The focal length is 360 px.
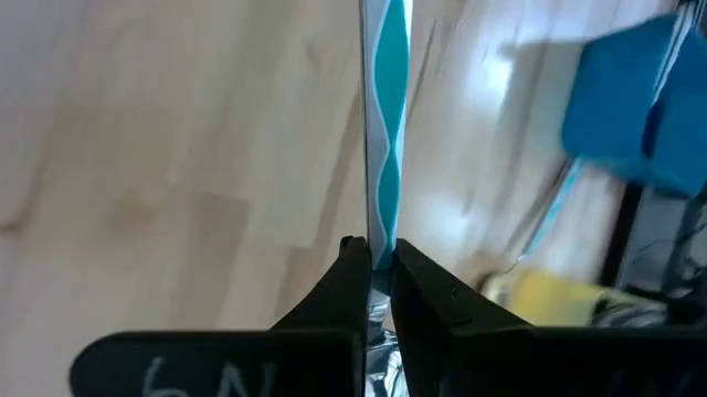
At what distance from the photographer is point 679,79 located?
0.40 metres

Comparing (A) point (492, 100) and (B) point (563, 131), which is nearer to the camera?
(A) point (492, 100)

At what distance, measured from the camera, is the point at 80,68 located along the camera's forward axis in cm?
14.6

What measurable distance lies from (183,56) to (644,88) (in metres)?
0.34

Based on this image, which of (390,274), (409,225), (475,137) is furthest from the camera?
(475,137)

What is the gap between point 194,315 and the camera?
18.6 cm

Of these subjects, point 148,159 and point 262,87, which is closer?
point 148,159

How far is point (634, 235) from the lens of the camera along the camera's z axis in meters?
0.43

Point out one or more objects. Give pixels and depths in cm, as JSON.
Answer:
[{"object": "wavy light-blue handle", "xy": [381, 132], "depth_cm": 8.5}]

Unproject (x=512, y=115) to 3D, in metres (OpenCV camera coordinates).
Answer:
(0.135, -0.067, 0.300)

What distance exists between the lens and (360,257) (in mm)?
90

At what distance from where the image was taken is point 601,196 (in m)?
0.41

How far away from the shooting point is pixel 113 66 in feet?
0.50

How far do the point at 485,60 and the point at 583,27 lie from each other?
0.15 m

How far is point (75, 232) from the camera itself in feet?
0.50

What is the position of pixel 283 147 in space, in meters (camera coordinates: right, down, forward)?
(-0.037, -0.026, 0.198)

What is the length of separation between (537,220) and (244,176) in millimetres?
284
